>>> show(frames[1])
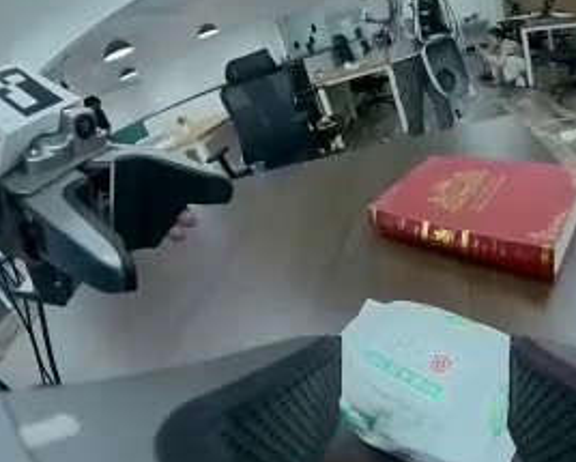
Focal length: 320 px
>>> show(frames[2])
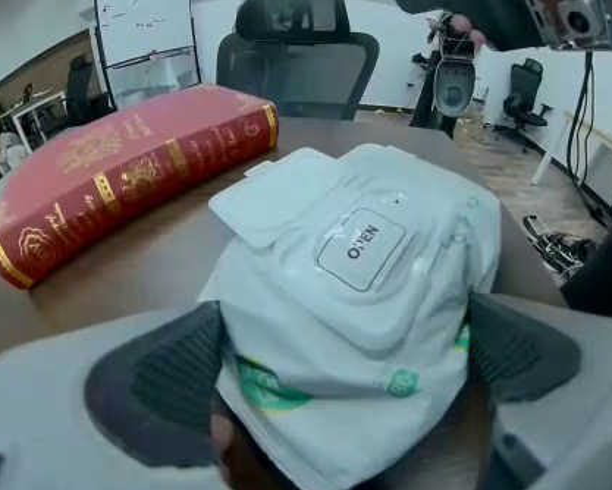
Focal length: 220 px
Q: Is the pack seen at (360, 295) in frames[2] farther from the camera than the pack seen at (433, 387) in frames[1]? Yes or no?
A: No
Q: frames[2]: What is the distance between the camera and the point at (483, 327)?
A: 8.7cm
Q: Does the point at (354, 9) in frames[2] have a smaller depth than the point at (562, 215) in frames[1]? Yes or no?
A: No
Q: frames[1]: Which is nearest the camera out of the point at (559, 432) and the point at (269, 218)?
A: The point at (559, 432)
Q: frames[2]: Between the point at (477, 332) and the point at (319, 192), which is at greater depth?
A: The point at (319, 192)
